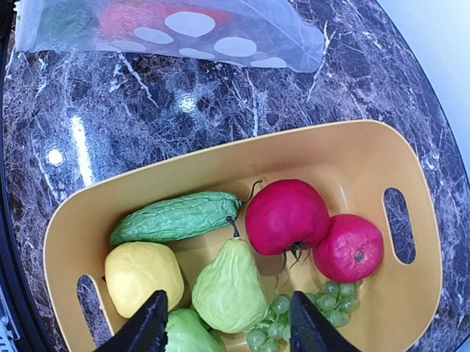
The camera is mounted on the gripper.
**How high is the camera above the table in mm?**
274 mm

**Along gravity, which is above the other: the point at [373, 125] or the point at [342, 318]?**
the point at [373, 125]

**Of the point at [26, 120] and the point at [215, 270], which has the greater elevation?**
the point at [215, 270]

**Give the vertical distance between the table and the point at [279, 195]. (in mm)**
68 mm

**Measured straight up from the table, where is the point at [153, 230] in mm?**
41 mm

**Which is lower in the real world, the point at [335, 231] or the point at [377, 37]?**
the point at [377, 37]

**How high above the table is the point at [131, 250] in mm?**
63 mm

